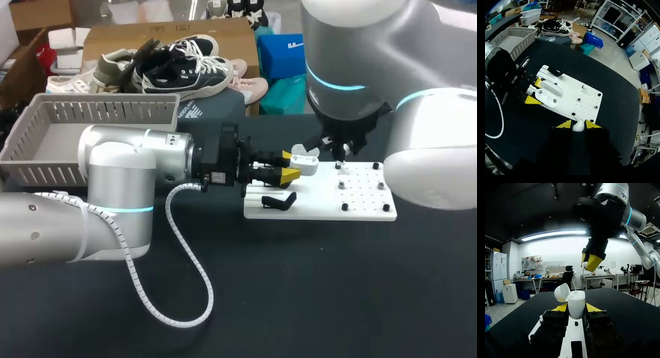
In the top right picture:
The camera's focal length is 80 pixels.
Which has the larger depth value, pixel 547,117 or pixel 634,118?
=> pixel 634,118
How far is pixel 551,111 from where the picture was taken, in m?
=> approximately 0.267 m
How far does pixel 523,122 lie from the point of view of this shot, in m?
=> approximately 0.225 m
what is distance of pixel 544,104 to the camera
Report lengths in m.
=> approximately 0.265 m
